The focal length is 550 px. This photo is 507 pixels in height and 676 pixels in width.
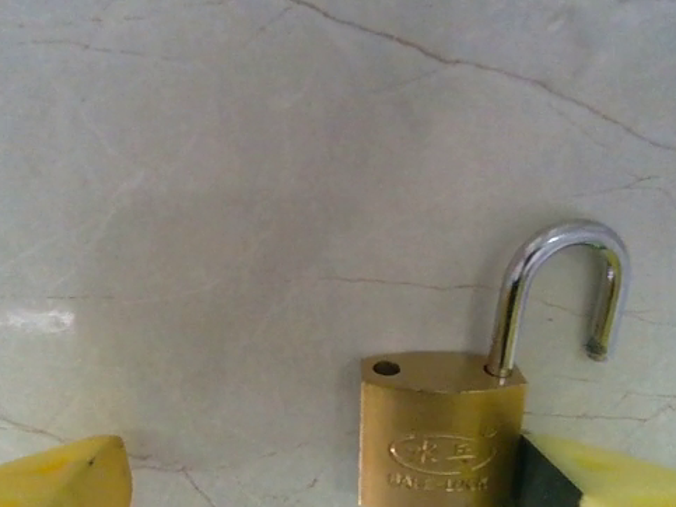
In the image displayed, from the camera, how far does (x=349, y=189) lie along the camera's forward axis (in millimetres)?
81

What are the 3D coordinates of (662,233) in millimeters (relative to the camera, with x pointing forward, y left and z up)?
(84, -48, 3)

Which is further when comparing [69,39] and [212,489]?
[212,489]

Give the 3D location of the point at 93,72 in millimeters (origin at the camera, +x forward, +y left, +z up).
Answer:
(75, 34, 25)

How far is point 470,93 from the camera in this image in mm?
77

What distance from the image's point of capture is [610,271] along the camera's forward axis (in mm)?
85

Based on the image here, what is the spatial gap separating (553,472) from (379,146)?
52 mm

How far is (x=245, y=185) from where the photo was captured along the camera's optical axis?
8.1 cm

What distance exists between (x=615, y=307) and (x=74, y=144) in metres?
0.086

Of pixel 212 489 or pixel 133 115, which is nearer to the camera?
pixel 133 115

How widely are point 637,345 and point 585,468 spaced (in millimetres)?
24

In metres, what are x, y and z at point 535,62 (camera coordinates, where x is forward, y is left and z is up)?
(0.076, -0.027, 0.026)

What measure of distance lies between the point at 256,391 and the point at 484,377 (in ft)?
0.123

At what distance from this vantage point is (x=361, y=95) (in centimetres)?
7.7

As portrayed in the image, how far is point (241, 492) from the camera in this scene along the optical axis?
10.0 centimetres

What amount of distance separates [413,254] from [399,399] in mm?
23

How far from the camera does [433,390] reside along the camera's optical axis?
8.4 cm

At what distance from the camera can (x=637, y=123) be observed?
3.09 inches

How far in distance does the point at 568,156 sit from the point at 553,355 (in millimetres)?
32

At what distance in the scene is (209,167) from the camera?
0.080 m
